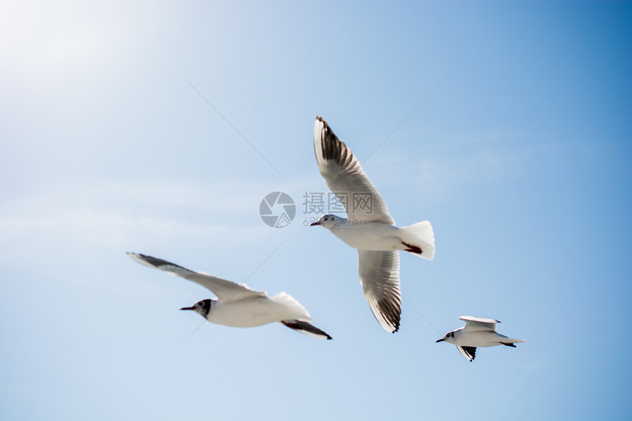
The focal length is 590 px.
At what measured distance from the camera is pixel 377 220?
8008mm

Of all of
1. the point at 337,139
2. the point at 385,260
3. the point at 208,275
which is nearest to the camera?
the point at 208,275

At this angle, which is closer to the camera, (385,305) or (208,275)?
(208,275)

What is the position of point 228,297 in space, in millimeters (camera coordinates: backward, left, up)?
(-6734, 997, -985)

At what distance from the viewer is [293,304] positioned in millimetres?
6305

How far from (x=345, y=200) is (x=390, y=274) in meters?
1.67

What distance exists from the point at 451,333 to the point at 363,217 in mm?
3970

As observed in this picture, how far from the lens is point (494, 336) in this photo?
9891mm

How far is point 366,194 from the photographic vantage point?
771 centimetres

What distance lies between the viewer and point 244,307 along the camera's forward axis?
6.67m

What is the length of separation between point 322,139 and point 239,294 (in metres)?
2.26

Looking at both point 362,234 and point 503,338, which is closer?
point 362,234

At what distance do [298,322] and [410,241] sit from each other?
6.08 ft

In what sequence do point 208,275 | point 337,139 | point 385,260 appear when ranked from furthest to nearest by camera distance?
point 385,260 → point 337,139 → point 208,275

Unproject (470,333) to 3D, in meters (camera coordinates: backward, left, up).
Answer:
(-10.28, -2.68, -2.13)

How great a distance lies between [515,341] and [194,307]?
18.0 feet

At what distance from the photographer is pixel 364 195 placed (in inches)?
304

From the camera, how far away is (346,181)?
25.0ft

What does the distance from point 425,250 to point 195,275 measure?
10.5 feet

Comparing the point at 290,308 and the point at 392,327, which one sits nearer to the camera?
the point at 290,308

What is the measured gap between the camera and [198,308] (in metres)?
6.91

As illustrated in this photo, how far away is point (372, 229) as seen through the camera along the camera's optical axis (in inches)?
310

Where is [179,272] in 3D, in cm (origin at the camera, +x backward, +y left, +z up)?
(-612, 141, -64)
